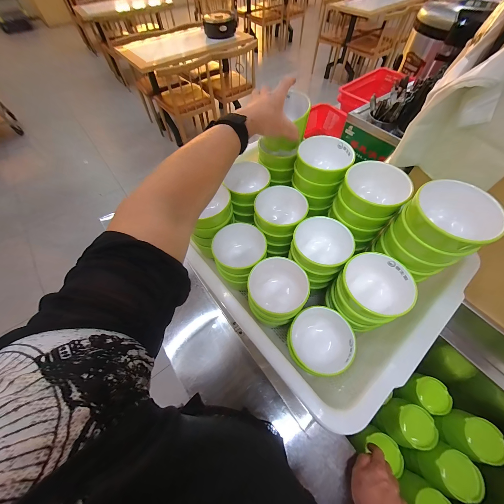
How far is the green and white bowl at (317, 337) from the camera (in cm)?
39.0
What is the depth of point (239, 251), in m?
0.42
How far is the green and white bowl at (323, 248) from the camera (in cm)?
41.8
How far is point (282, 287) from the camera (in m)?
0.38
